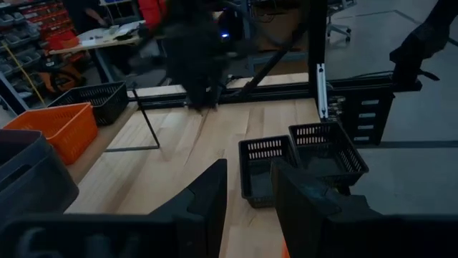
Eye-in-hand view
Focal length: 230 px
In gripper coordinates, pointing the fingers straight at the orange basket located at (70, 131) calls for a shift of 28.8 cm left and 8.1 cm down.
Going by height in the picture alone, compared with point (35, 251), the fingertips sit higher.
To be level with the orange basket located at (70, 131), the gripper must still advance 27.6 cm.
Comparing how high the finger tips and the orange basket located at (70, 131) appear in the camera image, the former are lower.
